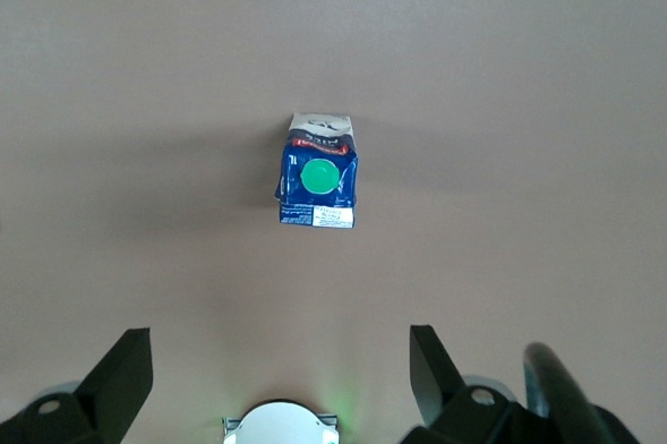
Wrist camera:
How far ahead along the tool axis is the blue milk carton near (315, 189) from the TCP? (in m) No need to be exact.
0.24 meters
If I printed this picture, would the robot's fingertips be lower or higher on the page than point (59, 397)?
higher
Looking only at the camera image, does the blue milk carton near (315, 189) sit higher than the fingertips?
yes
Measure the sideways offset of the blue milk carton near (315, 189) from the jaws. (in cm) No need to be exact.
2 centimeters right
